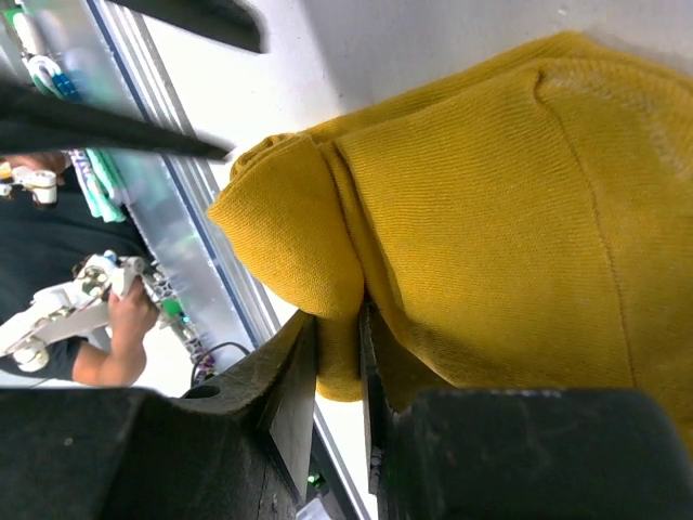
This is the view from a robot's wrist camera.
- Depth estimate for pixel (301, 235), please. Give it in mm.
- Depth: 119 millimeters.
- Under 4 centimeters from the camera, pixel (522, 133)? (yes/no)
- no
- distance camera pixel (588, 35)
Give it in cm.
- Depth: 6.5 centimeters.
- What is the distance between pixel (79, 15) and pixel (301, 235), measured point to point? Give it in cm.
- About 35.9 centimeters.
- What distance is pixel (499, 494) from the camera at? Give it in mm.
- It's about 29 millimeters away.
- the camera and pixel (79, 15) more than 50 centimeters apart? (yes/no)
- no
